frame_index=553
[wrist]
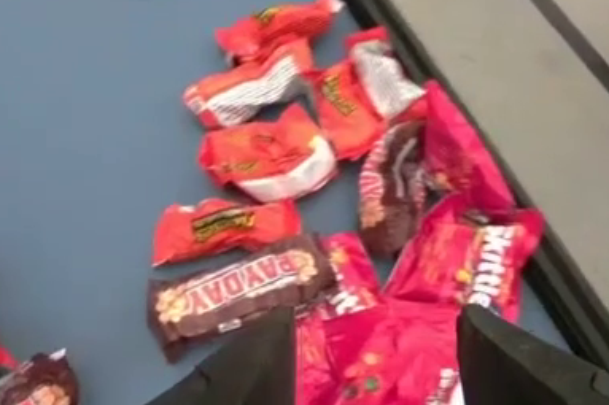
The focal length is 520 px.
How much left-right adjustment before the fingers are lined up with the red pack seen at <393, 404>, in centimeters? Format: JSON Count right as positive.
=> {"right_cm": 1.7}
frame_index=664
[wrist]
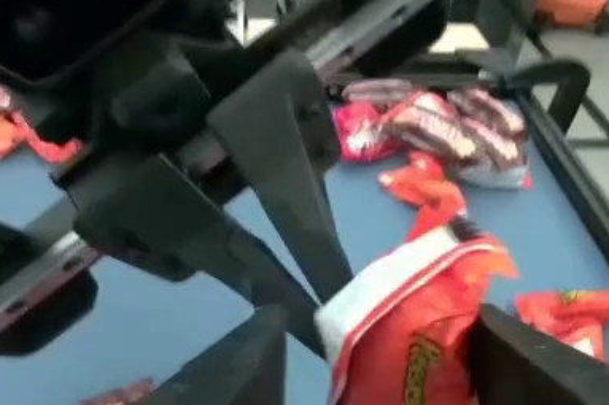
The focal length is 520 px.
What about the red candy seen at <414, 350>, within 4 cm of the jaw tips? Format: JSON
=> {"value": true}
